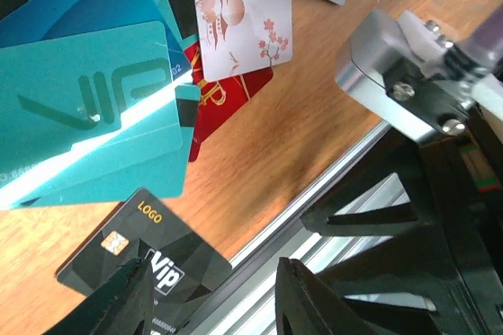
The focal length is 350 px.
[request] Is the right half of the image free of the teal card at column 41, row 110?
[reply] yes
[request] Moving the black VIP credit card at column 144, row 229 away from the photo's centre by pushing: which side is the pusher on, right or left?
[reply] right
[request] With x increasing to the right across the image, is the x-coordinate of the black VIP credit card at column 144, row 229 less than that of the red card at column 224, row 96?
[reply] yes
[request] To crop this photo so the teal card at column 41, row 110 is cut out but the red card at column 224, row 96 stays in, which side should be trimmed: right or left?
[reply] left
